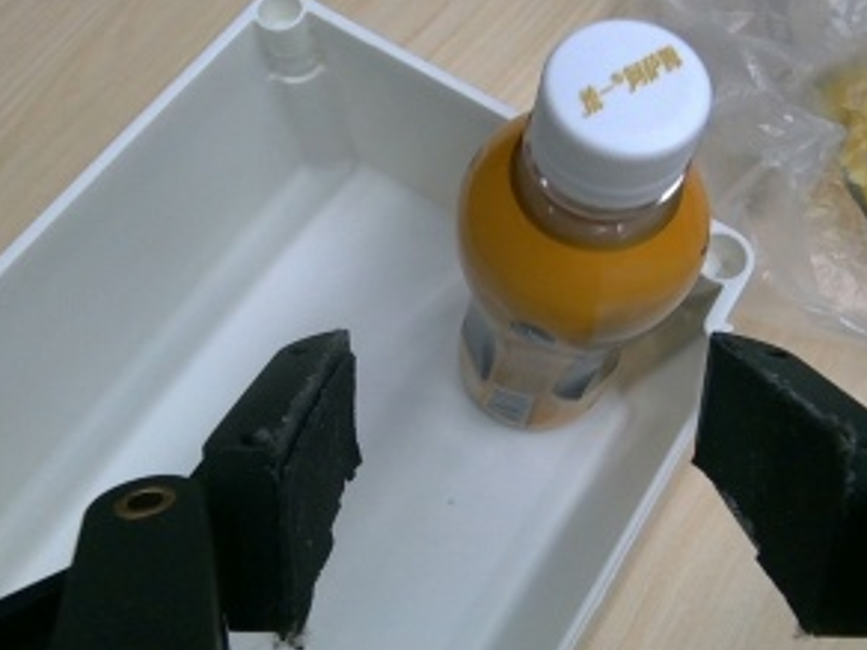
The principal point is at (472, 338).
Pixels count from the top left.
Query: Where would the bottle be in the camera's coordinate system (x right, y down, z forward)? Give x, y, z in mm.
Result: (20, -25, 117)
